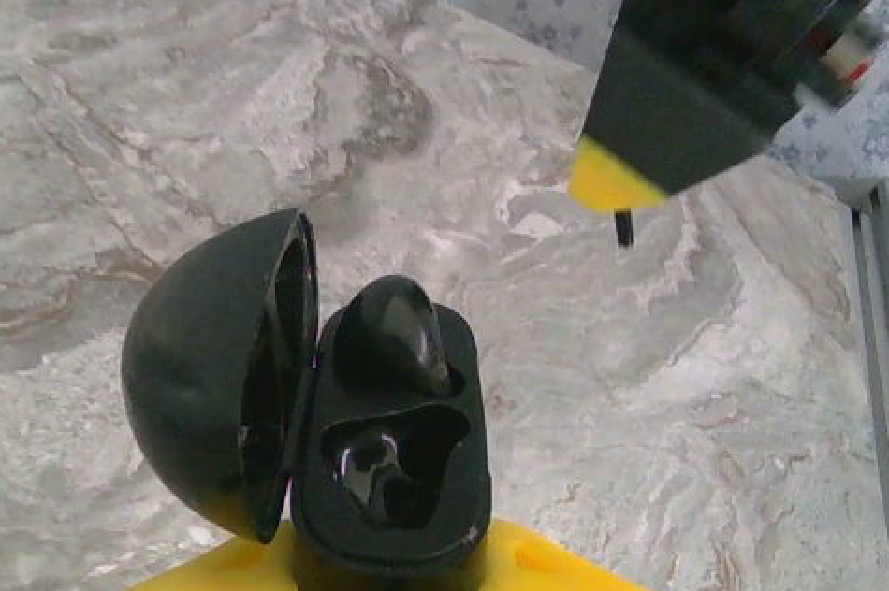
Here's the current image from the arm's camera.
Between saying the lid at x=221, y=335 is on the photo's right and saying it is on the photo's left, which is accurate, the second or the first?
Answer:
The second
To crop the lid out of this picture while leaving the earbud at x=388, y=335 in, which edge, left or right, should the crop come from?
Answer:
Left
